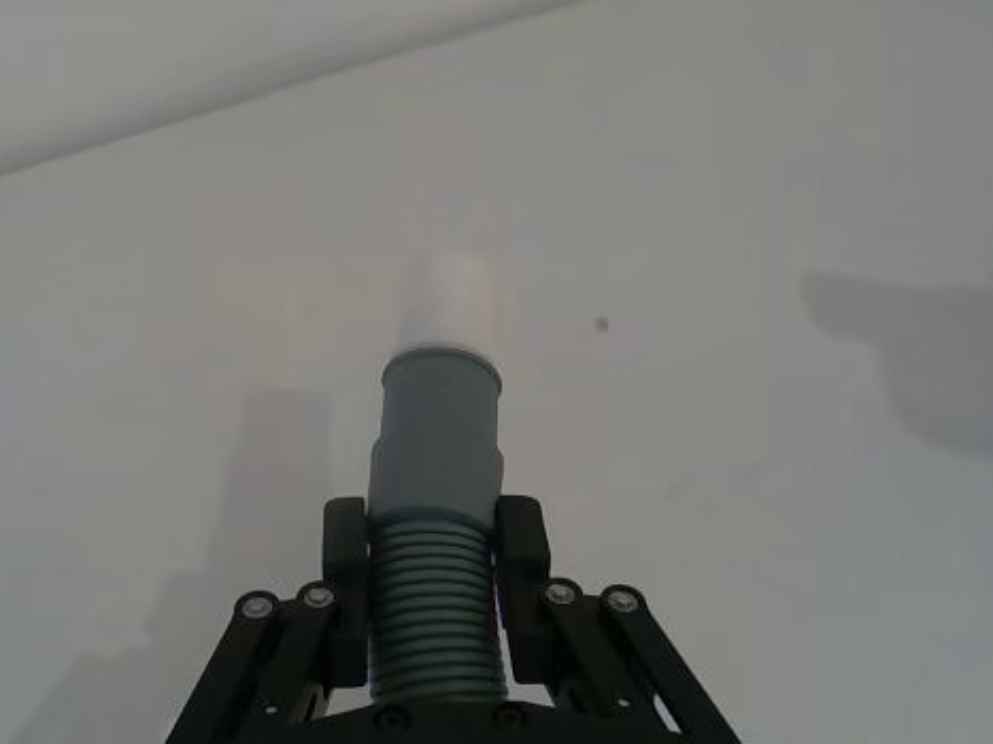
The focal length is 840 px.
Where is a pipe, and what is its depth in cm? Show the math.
Pixel: (430, 628)
Edges: (368, 523), (494, 523)
Size in the image = 494 - 368 = 126 px
True size: about 2.6 cm
Depth = focal length * true size / size in the image = 840 * 2.6 / 126 = 17.3 cm
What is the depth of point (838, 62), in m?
0.42
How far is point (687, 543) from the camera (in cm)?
24.2
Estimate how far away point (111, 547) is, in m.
0.23
